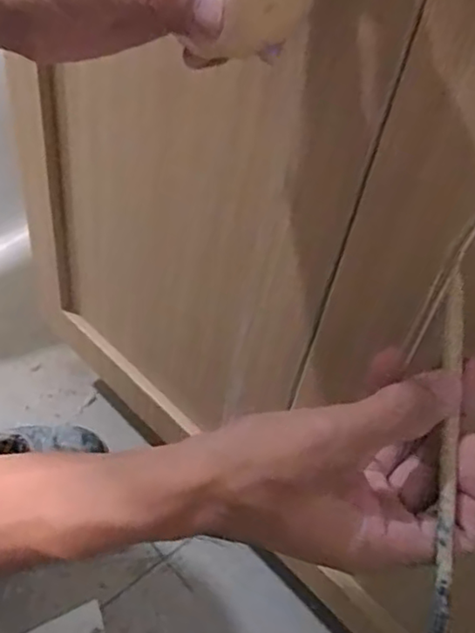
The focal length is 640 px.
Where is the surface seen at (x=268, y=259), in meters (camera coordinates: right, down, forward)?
(0.018, -0.036, 0.415)

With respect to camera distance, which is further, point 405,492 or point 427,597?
point 427,597

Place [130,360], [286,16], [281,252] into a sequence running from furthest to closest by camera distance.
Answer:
[130,360] > [281,252] > [286,16]

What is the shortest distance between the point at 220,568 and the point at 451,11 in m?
0.554

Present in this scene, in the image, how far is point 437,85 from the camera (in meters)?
0.287

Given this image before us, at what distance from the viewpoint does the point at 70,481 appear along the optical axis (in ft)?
0.905

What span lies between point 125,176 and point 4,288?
17.41 inches

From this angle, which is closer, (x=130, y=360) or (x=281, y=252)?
(x=281, y=252)

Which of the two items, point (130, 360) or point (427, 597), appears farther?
point (130, 360)

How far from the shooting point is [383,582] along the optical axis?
508mm

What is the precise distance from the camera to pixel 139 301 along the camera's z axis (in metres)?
0.587

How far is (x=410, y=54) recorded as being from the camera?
11.39 inches

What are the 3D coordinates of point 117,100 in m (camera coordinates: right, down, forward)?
(-0.087, -0.154, 0.461)

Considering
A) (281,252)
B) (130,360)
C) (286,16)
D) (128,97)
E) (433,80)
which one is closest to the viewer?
(286,16)

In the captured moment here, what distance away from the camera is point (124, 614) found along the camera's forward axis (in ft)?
2.007

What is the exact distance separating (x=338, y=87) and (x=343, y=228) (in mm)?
73

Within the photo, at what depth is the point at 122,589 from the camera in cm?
62.8

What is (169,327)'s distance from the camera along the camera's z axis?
56.8cm

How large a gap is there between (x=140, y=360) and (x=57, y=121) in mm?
239

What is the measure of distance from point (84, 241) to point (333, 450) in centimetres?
41.6

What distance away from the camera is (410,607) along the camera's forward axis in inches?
19.59

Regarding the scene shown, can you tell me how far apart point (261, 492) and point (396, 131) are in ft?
0.576

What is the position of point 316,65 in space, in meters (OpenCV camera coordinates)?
(0.036, -0.120, 0.323)
